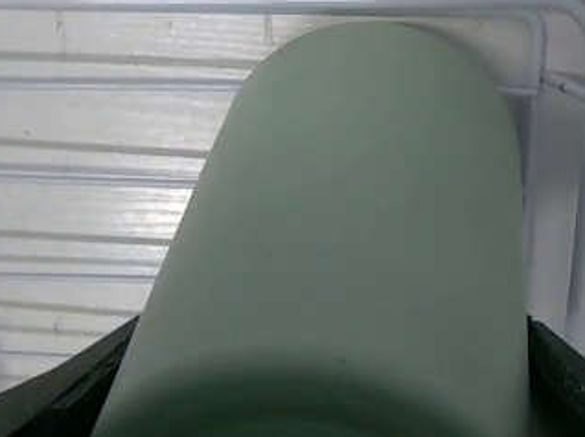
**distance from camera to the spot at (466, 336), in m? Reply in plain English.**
From the viewpoint of this photo, the spot at (466, 336) is 0.100 metres away.

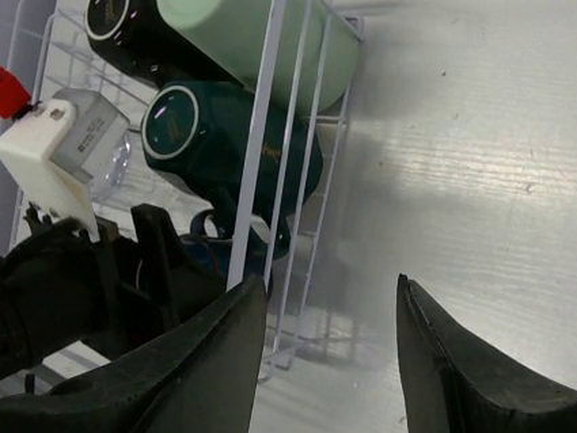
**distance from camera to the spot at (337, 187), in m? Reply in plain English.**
From the viewpoint of this photo, the spot at (337, 187) is 0.408 metres away.

